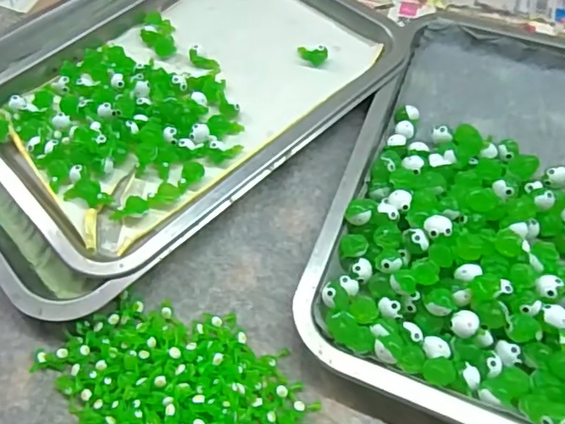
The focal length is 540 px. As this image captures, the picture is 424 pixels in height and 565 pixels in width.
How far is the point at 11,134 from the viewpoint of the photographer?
379mm

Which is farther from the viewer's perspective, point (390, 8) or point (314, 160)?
point (390, 8)

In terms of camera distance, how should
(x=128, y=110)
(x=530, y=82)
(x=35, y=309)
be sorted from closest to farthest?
(x=35, y=309) < (x=128, y=110) < (x=530, y=82)

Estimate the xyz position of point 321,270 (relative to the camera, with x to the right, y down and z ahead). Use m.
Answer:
(0.021, 0.035, 0.331)

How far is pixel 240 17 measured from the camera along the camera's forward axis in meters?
0.466

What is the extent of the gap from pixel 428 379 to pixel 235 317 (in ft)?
0.367

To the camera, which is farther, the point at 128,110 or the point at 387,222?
the point at 128,110

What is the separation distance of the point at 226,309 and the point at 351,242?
8.7 centimetres

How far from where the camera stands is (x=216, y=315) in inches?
12.98

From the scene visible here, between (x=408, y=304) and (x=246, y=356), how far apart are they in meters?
0.099

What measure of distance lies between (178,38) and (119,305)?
0.788 ft

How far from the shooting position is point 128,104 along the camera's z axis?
0.387 metres

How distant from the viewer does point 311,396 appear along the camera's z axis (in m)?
0.310

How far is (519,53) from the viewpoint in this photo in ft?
1.471

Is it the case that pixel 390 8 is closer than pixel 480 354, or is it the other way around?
pixel 480 354

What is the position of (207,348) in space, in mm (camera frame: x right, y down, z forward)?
(-45, 79, 309)

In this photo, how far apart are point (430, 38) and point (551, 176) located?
14.7 centimetres

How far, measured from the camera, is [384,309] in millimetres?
325

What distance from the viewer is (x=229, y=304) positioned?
335 mm

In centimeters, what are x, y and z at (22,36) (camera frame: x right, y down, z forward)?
(-22.2, -14.9, 42.4)

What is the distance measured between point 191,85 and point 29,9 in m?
0.193

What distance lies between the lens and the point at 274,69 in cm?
43.6

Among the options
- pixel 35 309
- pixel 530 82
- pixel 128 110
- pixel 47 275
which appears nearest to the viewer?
pixel 35 309
